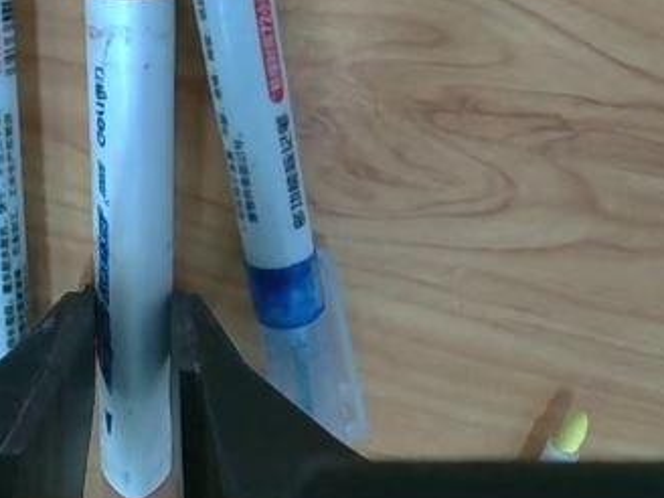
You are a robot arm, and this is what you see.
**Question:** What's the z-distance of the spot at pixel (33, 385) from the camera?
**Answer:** 9.6 cm

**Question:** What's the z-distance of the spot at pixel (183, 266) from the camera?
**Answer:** 14.7 cm

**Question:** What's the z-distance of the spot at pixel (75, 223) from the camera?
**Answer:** 14.1 cm

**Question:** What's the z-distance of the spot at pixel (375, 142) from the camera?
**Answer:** 14.3 cm

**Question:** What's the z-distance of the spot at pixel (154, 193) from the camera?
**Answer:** 13.0 cm

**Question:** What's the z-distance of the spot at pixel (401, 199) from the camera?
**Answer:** 14.8 cm

